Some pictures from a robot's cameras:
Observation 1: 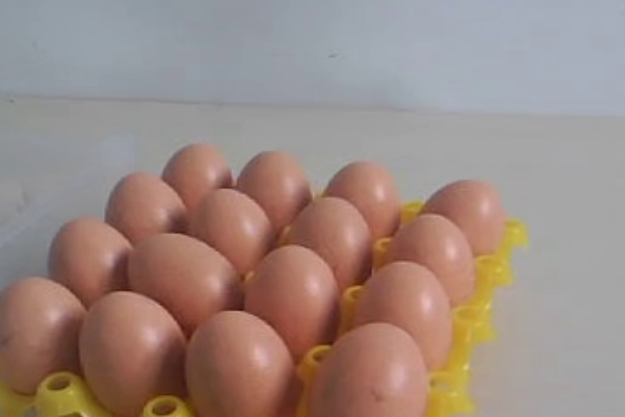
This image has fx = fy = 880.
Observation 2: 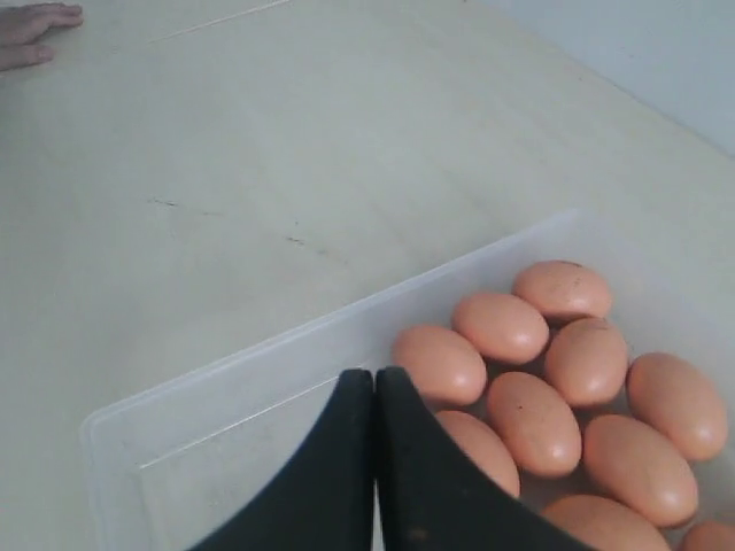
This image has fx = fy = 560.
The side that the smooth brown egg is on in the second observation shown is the right.
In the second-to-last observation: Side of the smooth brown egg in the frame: left.
